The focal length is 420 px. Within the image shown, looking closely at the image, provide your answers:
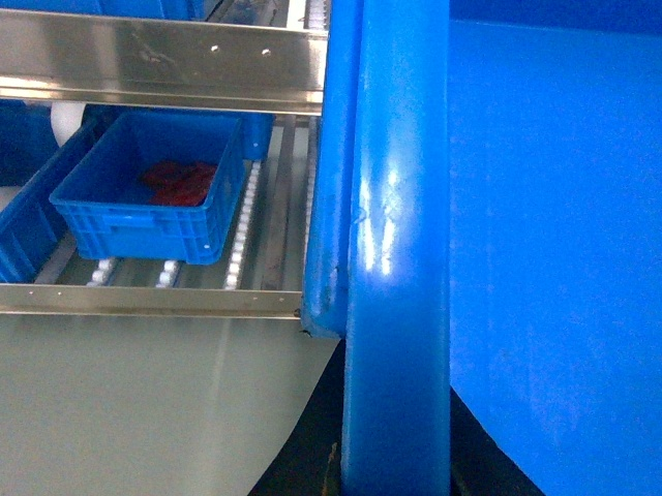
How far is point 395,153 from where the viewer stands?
6.9 cm

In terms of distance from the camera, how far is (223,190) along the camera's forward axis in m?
0.985

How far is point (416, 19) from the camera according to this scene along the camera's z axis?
0.241ft

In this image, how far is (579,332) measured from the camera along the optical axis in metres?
0.224

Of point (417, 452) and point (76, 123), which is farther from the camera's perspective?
point (76, 123)

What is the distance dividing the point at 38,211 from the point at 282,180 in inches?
22.45

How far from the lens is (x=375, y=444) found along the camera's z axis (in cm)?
6.1

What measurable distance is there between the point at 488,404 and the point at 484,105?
0.168 m

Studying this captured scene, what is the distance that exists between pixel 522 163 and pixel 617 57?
99 mm

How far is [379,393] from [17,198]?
1044mm

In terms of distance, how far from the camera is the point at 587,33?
27.2cm

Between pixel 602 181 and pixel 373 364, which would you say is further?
pixel 602 181

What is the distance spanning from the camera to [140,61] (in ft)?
1.518

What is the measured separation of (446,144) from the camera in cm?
7.1

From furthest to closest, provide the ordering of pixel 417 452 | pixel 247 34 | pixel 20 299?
pixel 20 299
pixel 247 34
pixel 417 452

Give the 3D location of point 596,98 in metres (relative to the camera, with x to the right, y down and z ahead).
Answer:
(0.156, -0.097, 0.253)

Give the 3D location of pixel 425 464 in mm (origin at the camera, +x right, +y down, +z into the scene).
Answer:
(12, 30, 61)

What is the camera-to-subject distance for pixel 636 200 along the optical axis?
0.243 meters

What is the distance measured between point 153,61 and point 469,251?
0.425 meters

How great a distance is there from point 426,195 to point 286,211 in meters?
1.024

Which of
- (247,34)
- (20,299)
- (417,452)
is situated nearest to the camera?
(417,452)

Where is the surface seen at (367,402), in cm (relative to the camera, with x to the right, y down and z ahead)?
(0.4, 2.2, 6.2)

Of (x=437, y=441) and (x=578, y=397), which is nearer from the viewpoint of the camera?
(x=437, y=441)
